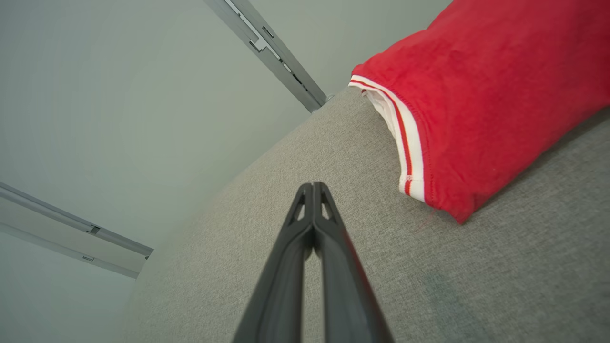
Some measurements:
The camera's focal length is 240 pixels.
Measured from the camera, the garment @ <500, 95> is 5.7 inches away.
Between the point at <459, 20> and the point at <338, 73>, the more distant from the lens is the point at <338, 73>.
In camera coordinates, the point at <535, 205> has a depth of 5.3 inches.
distance from the point at <338, 73> to the garment @ <500, 95> is roughly 21.6 inches
Measured in 3D, the distance from the point at <69, 60> to the point at <446, 266> is 33.0 inches.
By my estimate, the point at <69, 60> is 21.1 inches from the camera.
Depth-wise, of the point at <446, 266> and the point at <195, 32>, the nearer is the point at <446, 266>.
